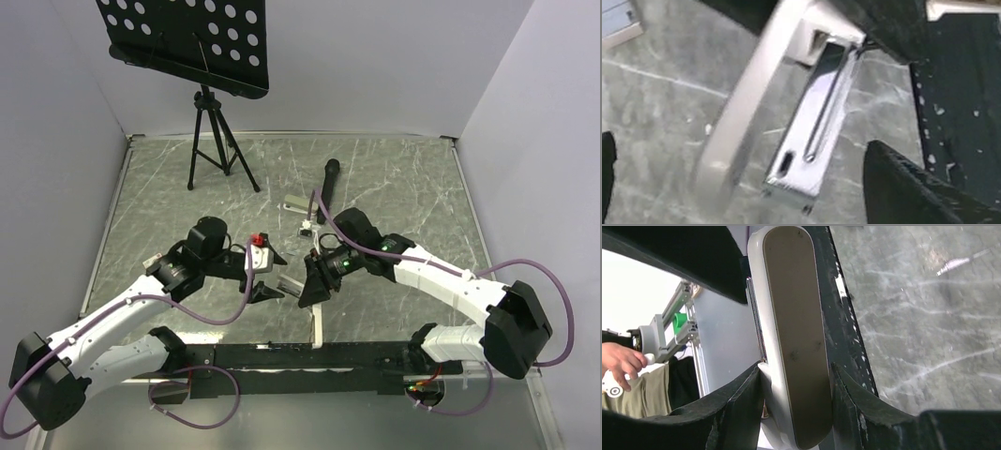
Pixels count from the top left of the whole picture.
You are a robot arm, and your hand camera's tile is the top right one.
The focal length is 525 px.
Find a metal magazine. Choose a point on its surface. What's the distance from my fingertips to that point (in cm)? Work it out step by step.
Where the fingertips would meet: pixel (738, 152), depth ≈ 14.9 cm
Metal magazine: pixel (807, 128), depth ≈ 13.7 cm
Ahead = object depth − fingertip depth = 13.7 − 14.9 = -1.2 cm
Right of the fingertips ≈ 1.9 cm
Down from the fingertips ≈ -0.8 cm
Distance = √(ahead² + right² + down²) = √((-1.2)² + 1.9² + (-0.8)²) = 2.4 cm
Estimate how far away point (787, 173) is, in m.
0.131
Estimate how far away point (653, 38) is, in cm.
37.0
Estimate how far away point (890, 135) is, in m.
0.331
